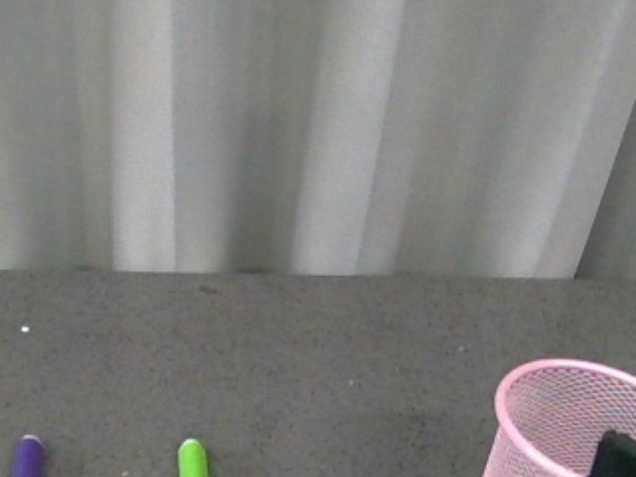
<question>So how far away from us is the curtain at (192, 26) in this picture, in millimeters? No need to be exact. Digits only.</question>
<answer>533</answer>
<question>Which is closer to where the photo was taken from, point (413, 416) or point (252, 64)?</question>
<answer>point (413, 416)</answer>
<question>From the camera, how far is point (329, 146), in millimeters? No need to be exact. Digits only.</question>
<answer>608</answer>
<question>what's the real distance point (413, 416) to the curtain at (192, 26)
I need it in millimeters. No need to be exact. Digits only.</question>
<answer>292</answer>
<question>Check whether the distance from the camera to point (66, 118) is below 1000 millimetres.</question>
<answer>Yes</answer>
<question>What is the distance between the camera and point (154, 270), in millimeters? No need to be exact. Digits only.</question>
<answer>632</answer>
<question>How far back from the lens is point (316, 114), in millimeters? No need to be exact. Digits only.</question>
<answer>607</answer>
